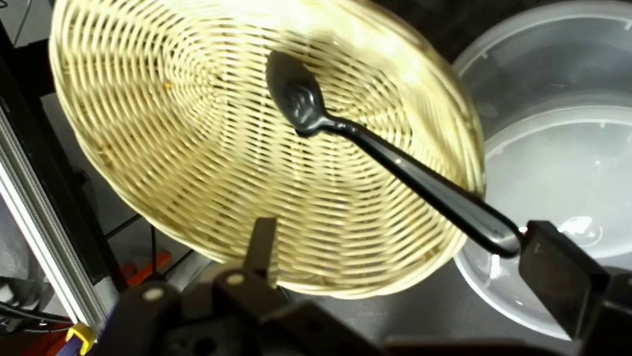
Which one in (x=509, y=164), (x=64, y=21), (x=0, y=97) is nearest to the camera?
(x=509, y=164)

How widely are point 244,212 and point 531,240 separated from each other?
0.173m

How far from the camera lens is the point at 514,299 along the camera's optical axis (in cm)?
23.7

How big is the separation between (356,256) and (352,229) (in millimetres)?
17

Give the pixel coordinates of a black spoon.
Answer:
(395, 160)

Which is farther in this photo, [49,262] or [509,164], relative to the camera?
[49,262]

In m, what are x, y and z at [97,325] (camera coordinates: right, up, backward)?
(-0.244, -0.165, -0.497)

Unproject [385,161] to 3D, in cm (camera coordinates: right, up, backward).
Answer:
(3.0, 0.7, -19.2)

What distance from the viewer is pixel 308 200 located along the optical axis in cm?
27.2

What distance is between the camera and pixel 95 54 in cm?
27.0

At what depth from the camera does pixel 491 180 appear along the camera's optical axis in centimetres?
21.7

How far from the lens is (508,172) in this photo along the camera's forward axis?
0.212 metres

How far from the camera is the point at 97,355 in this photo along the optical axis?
0.086 meters

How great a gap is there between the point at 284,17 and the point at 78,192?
36.3 centimetres

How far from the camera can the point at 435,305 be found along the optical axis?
28.2cm

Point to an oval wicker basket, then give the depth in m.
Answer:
[173,169], 0.297 m

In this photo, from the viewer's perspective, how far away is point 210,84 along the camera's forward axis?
0.281 metres

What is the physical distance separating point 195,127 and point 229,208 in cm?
6.4

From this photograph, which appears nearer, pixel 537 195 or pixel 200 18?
pixel 537 195
